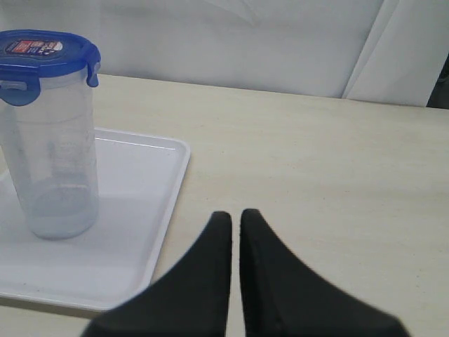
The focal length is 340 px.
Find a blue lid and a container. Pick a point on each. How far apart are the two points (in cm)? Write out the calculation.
Blue lid: at (33, 55), depth ≈ 25.1 cm
Container: at (49, 68), depth ≈ 24.3 cm
Offset across the image ≈ 2.0 cm
Depth offset = 25.1 − 24.3 = 0.8 cm
Total distance = √(offset across the image² + depth offset²) = √(2.0² + 0.8²) = 2.2 cm
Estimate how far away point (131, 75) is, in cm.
71.3
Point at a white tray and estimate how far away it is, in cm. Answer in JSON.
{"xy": [92, 270], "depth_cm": 32.3}
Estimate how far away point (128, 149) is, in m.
0.487
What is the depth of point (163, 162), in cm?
47.1
